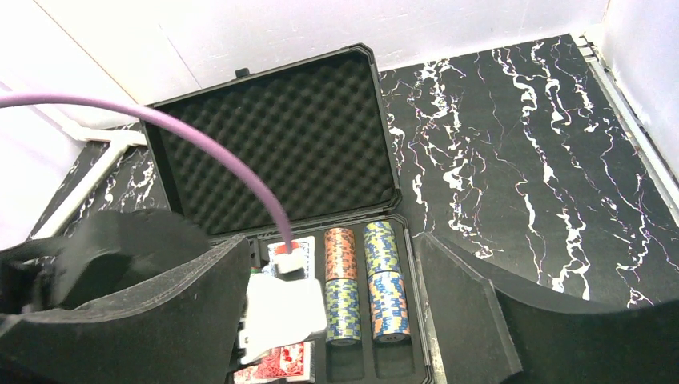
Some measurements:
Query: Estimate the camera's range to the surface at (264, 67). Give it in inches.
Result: 28 in
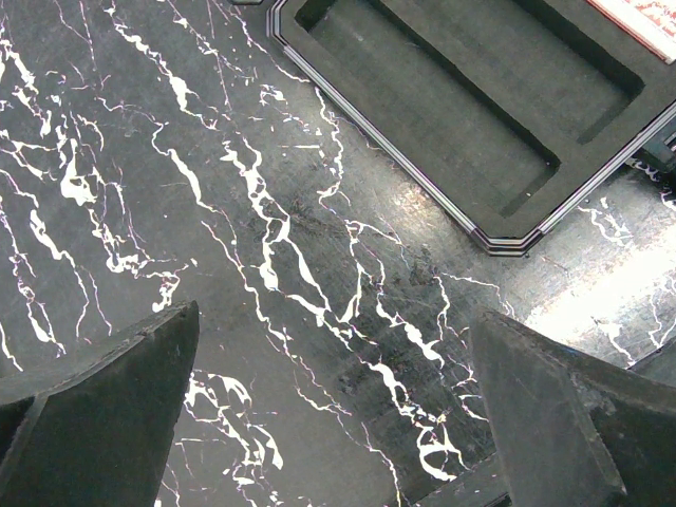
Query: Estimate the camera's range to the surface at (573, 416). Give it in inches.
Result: 3 in
